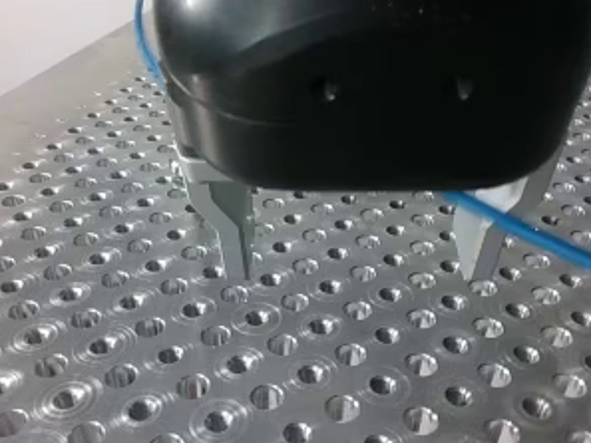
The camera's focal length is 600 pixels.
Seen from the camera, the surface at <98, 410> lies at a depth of 15.4 centimeters.
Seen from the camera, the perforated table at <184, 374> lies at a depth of 16.5 centimeters.
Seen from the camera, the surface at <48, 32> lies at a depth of 125.5 centimeters.
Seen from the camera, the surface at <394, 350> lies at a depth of 17.4 centimeters.
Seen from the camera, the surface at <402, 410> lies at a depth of 15.5 centimeters.
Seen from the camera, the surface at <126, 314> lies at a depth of 18.6 centimeters.
